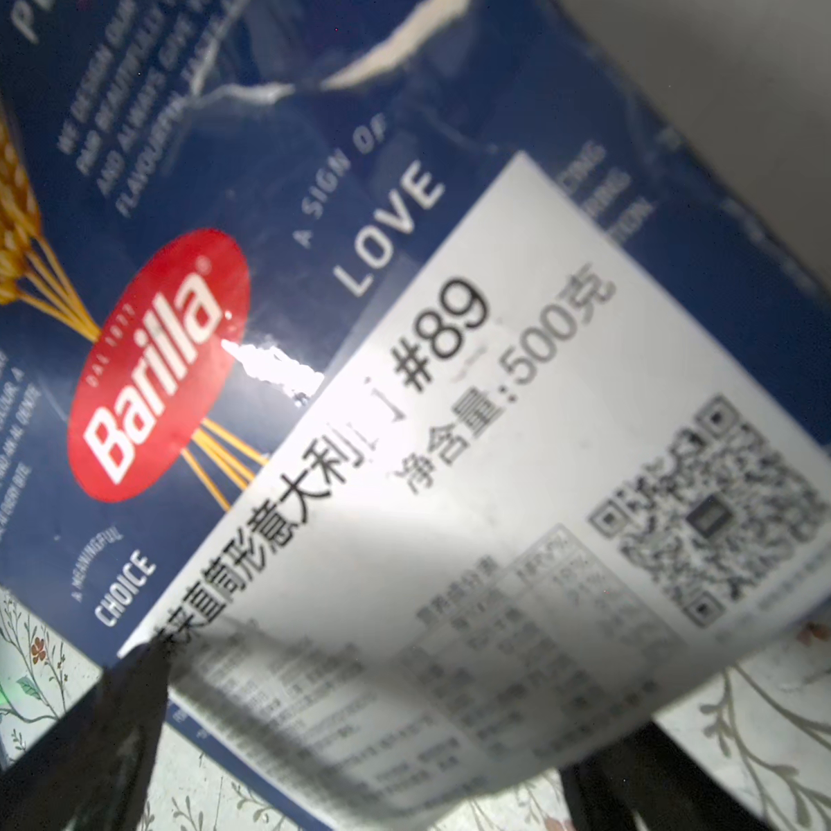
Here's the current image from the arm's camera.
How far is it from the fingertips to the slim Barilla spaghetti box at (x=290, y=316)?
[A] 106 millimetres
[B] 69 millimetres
B
